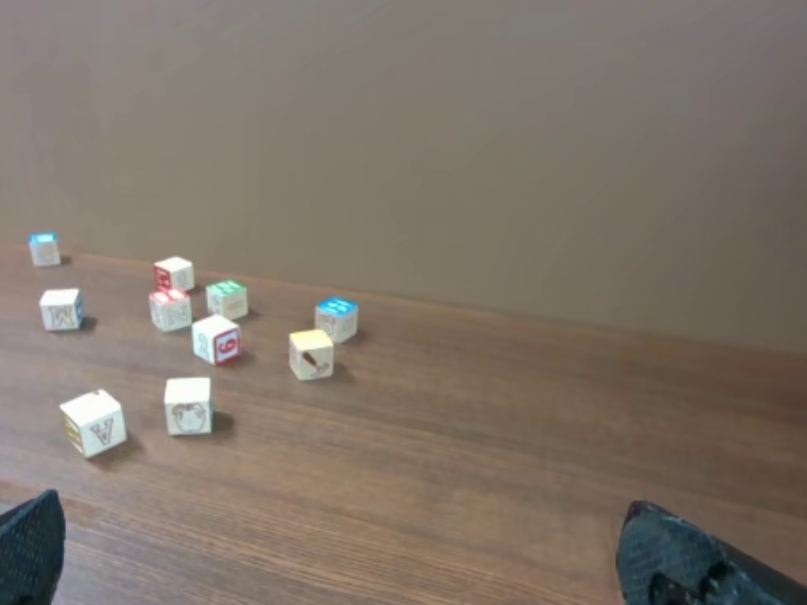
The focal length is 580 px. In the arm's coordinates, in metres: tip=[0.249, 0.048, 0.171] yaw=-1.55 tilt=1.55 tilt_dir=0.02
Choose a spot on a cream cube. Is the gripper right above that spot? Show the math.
Cream cube: pixel (93, 410)
Going straight down, the gripper lands: below the image
Gap right in the image ≈ -0.160 m
Gap up in the image ≈ 0.246 m
Image right, in the arm's axes = (cos(yaw), sin(yaw)) = (cos(-1.55), sin(-1.55)) = (0.021, -1.000)
Image up, in the arm's axes = (-sin(yaw), cos(yaw)) = (1.000, 0.021)
Move = gap right × image right + gap up × image up = -0.160 × (0.021, -1.000) + 0.246 × (1.000, 0.021) = (0.243, 0.165) m
New position = tip + move = (0.249, 0.048) + (0.243, 0.165) = (0.492, 0.213) m
Distance to move = √(0.243² + 0.165²) = 0.294 m
Lined up (within 0.02 m)? 0.294 ≥ 0.02, so no
